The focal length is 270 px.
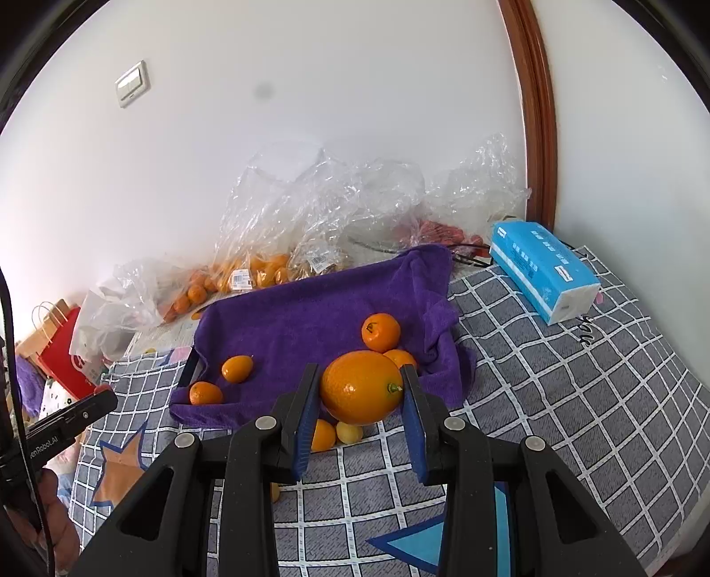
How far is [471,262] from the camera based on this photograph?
39.2 cm

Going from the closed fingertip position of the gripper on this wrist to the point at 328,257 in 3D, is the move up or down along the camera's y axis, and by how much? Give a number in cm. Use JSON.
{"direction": "up", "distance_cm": 10.6}

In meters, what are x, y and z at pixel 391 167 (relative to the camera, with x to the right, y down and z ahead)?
(0.038, -0.165, 0.306)

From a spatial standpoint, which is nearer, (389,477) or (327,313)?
(389,477)

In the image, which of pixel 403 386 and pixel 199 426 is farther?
pixel 199 426

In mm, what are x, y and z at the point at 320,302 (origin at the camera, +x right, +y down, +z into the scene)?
(-57, 0, 394)

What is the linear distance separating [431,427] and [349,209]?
0.35 m

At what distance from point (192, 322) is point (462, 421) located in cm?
49.7

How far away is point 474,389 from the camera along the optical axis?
240mm

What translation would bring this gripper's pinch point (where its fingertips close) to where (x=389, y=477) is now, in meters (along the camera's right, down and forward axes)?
(0.024, 0.111, 0.066)

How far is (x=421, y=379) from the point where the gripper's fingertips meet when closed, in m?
0.12

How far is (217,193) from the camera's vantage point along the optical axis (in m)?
0.46

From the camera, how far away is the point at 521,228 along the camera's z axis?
0.32 m

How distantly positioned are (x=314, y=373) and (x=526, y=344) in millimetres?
244

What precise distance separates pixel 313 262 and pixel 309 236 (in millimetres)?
41

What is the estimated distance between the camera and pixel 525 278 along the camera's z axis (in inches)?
11.66

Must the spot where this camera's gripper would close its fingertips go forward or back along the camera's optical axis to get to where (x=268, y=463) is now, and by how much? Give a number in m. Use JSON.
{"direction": "back", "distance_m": 0.066}

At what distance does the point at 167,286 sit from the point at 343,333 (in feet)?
1.13

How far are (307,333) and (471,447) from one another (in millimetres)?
302

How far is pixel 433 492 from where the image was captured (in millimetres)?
176

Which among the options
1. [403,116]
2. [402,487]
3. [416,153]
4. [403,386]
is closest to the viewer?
[403,386]

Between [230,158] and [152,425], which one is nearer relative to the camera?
[152,425]

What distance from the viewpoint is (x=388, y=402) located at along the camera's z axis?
0.10 metres

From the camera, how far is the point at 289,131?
0.41 m

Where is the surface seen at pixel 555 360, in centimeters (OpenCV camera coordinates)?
(20.1, 6.0, 22.5)

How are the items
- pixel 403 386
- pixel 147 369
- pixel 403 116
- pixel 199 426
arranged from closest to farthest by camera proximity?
pixel 403 386 → pixel 199 426 → pixel 147 369 → pixel 403 116

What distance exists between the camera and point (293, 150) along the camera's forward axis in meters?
0.43
